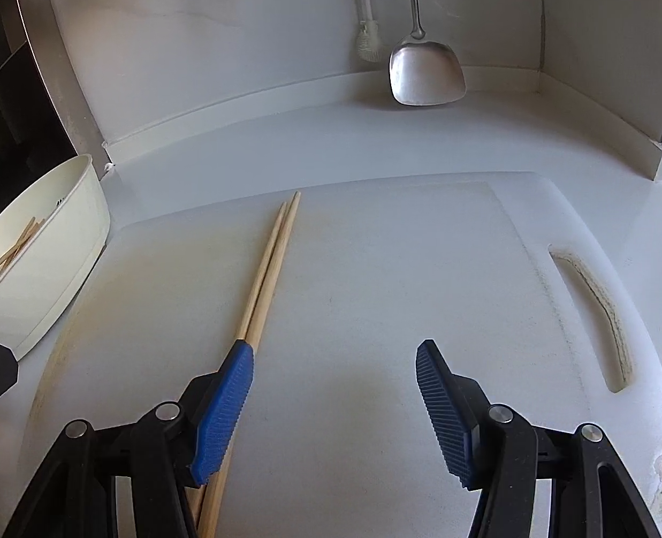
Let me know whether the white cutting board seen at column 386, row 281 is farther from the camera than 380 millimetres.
no
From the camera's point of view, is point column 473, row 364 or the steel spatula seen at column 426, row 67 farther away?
the steel spatula seen at column 426, row 67
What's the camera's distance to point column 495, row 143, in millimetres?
284 millimetres
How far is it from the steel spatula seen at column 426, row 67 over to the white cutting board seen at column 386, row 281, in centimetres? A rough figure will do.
31 centimetres
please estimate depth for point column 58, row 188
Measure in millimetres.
331 millimetres
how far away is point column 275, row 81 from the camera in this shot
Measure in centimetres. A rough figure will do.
42 centimetres
